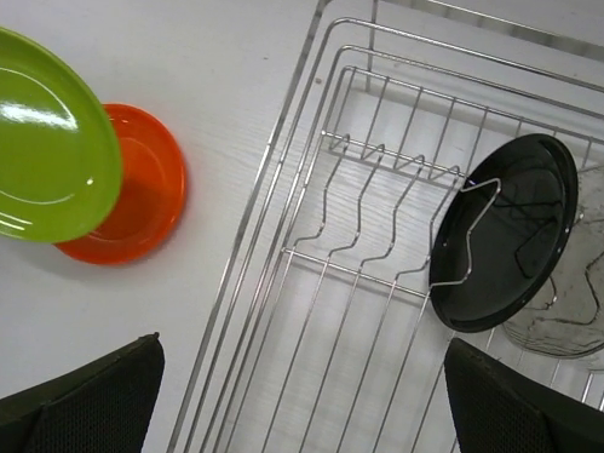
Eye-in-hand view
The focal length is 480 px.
Q1. Could you estimate how far the black plate at (504,234) is from the fingertips of the gripper in mm?
A1. 233

